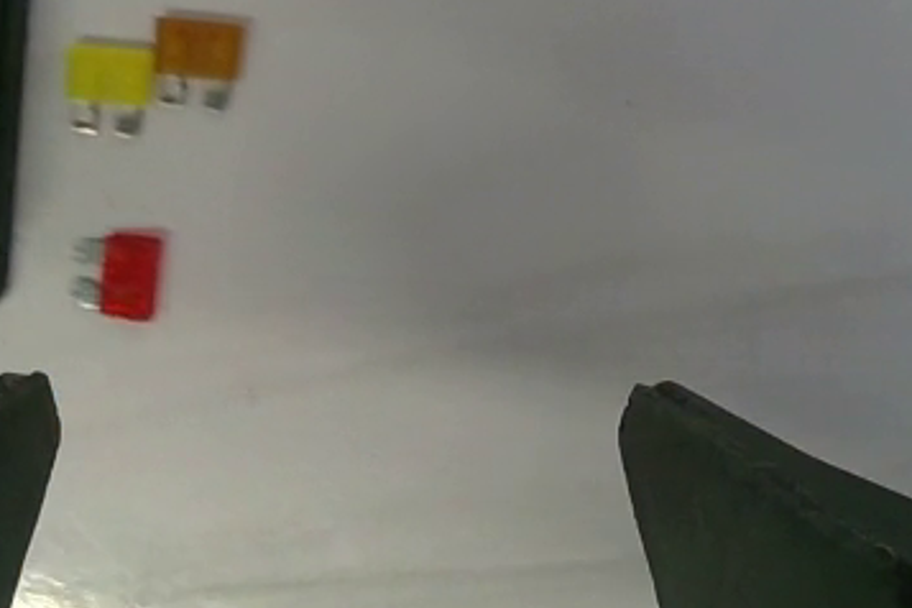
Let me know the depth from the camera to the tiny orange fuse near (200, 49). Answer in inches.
around 8.5 in
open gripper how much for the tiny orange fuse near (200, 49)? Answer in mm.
around 18 mm
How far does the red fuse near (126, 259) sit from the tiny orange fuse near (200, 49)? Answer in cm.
around 4.8 cm
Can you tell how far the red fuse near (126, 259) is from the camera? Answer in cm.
around 21.9 cm
